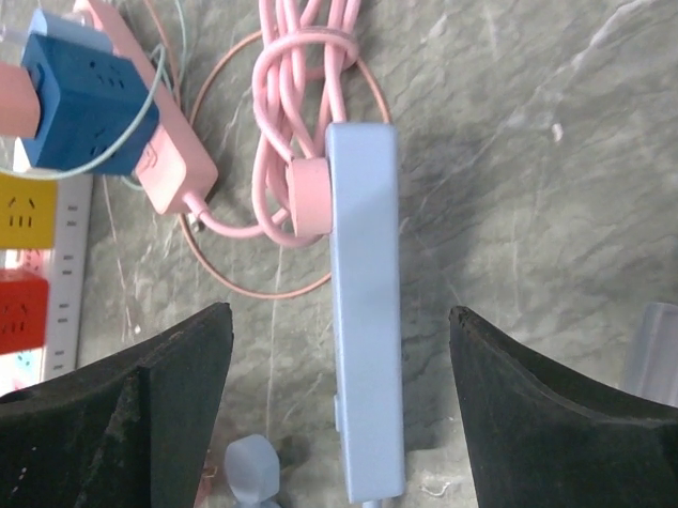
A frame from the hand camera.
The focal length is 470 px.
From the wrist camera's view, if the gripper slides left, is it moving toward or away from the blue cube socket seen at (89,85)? Toward
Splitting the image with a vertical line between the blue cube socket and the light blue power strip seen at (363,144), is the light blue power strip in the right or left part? Right
